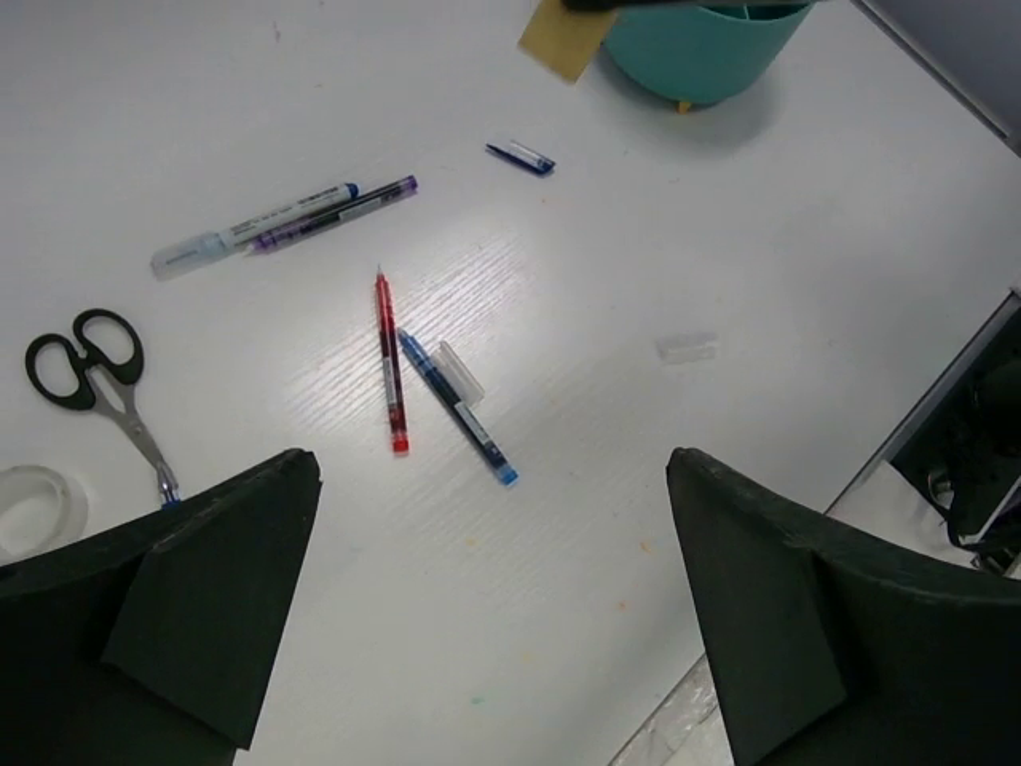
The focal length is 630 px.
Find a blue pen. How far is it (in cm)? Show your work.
Location: (417, 355)
Endpoints: (398, 330), (512, 482)
Span in the image = √((512 - 398)² + (482 - 330)²) = 190 px
Real span ≈ 11.7 cm
Depth = focal length · real span / span in the image = 630 · 11.7 / 190 = 38.8 cm
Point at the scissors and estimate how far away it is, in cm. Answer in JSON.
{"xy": [122, 375], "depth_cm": 35.4}
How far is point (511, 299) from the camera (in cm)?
41.4
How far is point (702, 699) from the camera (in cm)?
35.9
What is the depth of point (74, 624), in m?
0.068
